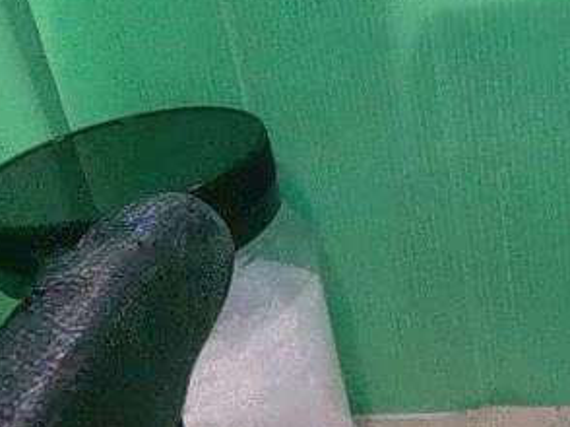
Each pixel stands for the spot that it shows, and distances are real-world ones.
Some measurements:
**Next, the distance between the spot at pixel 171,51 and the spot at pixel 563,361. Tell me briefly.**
21.3 cm or so.

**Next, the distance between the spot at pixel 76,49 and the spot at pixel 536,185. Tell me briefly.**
19.5 cm or so.

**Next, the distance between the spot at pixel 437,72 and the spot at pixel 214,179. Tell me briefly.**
10.1 cm or so.

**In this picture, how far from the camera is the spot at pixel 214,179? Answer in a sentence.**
It's about 24.9 cm away.

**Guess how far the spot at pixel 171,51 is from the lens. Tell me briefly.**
Looks like 32.6 cm.

